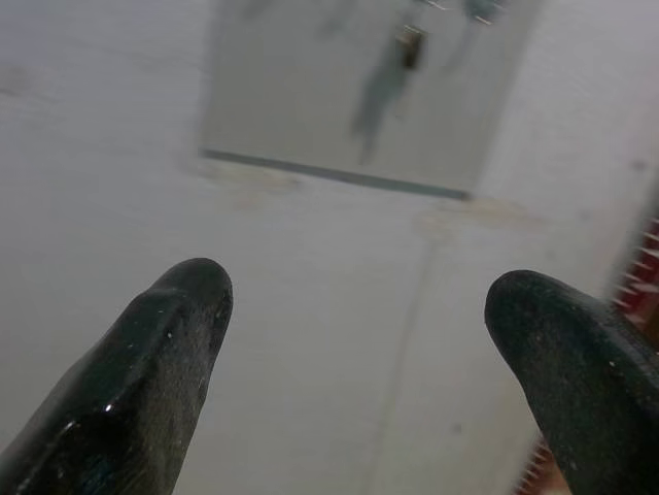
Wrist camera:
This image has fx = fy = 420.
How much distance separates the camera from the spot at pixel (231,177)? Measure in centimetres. 40.2 centimetres
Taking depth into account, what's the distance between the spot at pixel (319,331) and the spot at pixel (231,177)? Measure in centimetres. 21.2 centimetres
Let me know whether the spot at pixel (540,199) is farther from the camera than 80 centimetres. No
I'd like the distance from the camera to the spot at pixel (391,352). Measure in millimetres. 550 millimetres
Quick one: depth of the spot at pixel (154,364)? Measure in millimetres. 63 millimetres
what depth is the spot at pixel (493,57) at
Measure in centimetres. 41.8 centimetres
